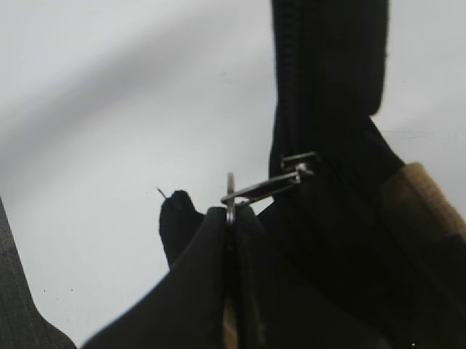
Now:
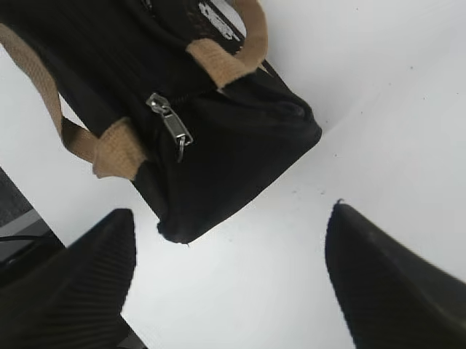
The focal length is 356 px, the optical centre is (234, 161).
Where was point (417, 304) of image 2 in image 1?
on the gripper
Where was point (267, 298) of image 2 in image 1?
out of view
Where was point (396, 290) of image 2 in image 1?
on the gripper
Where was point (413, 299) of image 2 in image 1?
on the gripper
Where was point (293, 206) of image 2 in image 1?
out of view
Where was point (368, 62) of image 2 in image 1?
out of view
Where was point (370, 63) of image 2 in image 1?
out of view
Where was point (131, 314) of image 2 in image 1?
out of view
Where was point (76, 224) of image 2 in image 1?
out of view
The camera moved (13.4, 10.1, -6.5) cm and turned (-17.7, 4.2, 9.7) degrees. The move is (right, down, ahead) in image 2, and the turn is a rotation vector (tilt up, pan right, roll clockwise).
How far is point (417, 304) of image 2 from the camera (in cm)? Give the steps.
Same point in image 1: it moves with the camera, so can't triangulate
Depth ≈ 6.8 cm
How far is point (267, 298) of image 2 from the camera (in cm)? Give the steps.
Same point in image 1: out of view, so can't triangulate
Depth ≈ 35.1 cm
